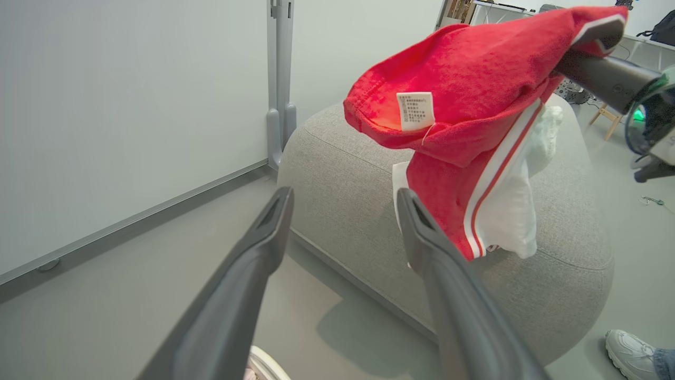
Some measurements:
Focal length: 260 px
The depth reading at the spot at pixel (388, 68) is 20.9 cm.
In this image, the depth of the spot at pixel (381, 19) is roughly 93.8 cm.
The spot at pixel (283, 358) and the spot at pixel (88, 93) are 56.5 cm apart.
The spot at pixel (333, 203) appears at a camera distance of 44.0 cm.
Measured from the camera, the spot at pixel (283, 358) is 45.2 cm away.
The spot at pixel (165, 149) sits 54.9 cm from the camera.
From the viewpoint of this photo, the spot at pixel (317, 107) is 89.9 cm away.
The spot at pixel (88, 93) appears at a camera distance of 40.2 cm.
